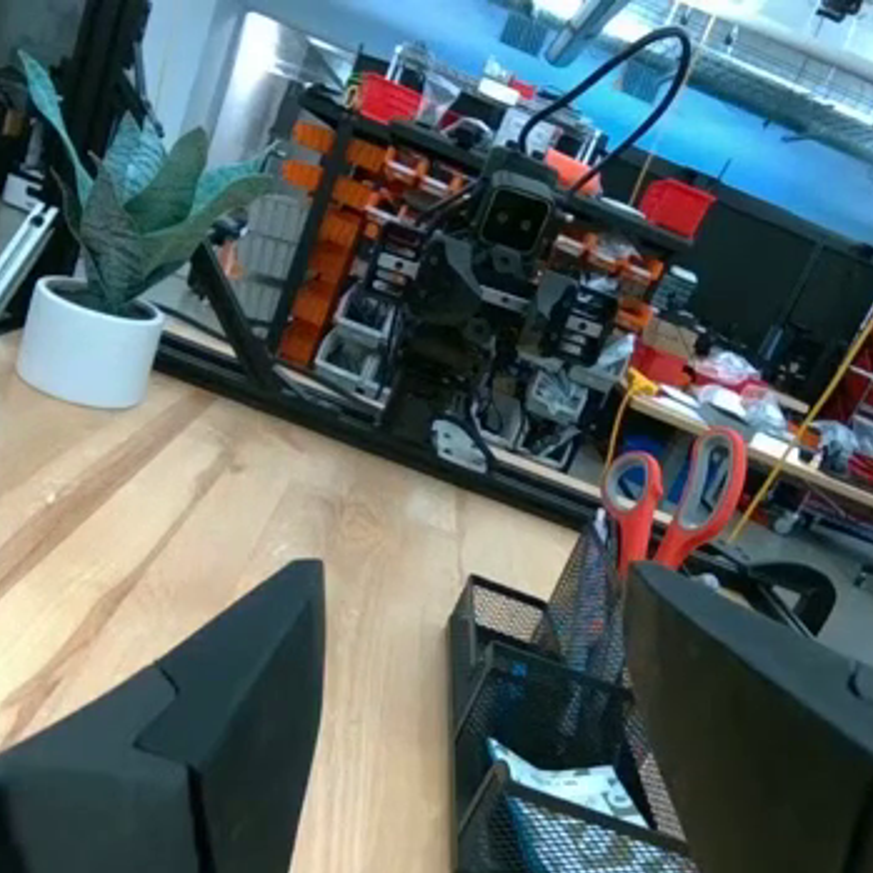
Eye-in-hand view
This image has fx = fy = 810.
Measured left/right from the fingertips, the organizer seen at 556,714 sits 3 inches to the right.
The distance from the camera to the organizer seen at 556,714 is 16 inches.
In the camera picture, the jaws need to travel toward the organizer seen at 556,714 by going down.
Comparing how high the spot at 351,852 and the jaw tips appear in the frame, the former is lower.
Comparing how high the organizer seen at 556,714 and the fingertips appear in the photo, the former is lower.
